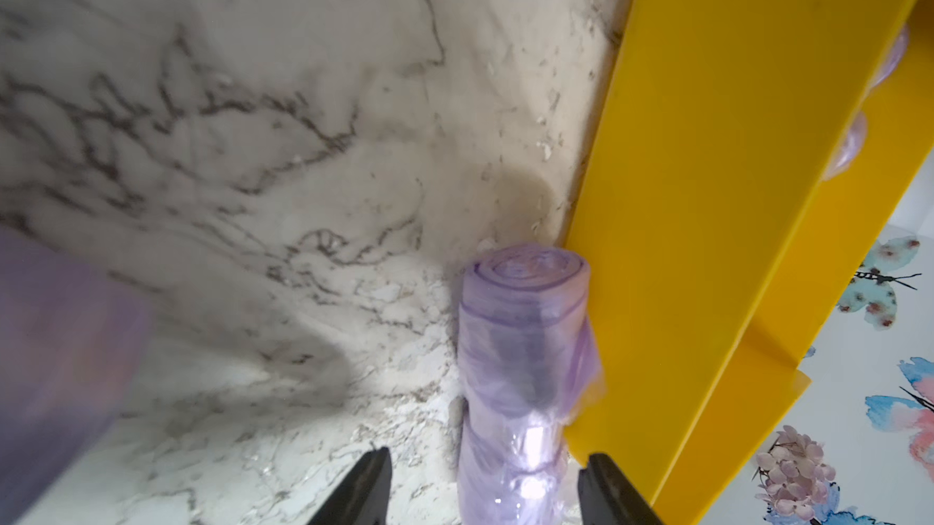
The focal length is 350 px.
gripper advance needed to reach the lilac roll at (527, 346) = 1 cm
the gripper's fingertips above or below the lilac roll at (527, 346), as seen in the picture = below
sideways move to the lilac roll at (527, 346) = 1 cm right
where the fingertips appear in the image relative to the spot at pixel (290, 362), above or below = below
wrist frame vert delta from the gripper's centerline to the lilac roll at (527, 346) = 3 cm up
